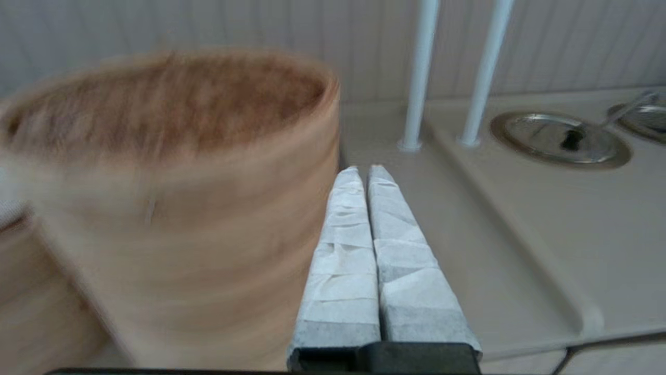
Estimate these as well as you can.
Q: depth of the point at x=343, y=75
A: About 83.6 centimeters from the camera.
